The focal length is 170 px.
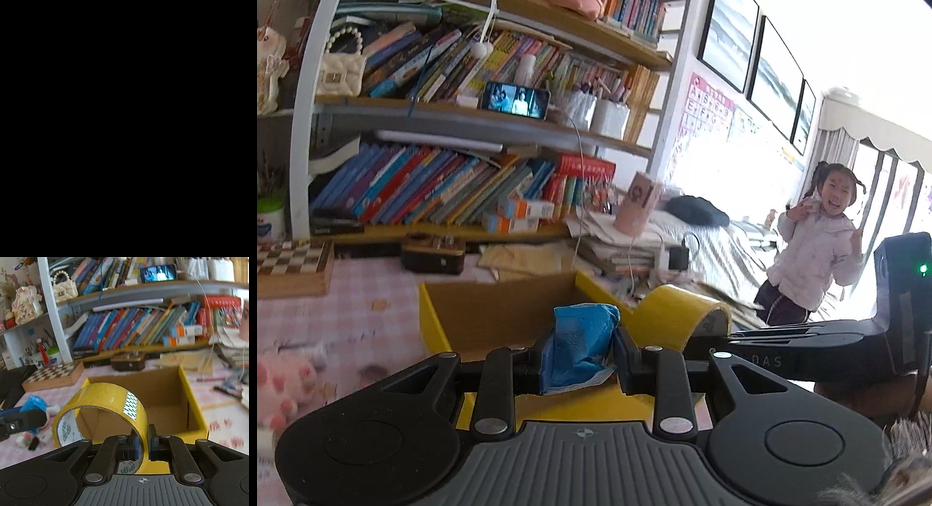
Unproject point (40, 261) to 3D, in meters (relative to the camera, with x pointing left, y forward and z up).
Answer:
(0.392, 0.537, 0.528)

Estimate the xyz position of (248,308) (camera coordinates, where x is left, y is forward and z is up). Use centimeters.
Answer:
(-44.9, 45.2, 28.2)

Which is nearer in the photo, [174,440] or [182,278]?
[174,440]

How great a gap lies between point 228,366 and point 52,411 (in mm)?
646

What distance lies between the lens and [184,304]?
714 mm

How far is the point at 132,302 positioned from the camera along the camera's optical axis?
683 mm

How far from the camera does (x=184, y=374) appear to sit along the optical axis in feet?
1.129

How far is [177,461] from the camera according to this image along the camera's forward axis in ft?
0.204

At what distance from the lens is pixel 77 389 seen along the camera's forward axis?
639 millimetres

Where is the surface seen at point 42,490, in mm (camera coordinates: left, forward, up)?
(29, 44, -36)

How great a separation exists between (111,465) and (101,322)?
77.5cm

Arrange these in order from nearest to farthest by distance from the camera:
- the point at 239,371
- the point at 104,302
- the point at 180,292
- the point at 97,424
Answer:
the point at 97,424 → the point at 239,371 → the point at 180,292 → the point at 104,302

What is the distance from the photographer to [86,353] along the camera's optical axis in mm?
808

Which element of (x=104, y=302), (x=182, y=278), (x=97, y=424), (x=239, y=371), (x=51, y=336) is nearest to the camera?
(x=97, y=424)

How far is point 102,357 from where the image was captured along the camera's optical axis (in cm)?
78.0

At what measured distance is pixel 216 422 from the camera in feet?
1.154

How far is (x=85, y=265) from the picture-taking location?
60.7 centimetres

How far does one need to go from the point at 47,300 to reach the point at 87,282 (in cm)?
19.1

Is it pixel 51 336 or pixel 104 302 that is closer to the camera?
pixel 104 302

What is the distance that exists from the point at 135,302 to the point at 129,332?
15.0cm

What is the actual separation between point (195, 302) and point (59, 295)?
63.4 centimetres

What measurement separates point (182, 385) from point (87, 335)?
58.7 cm

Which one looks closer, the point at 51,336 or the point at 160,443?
the point at 160,443
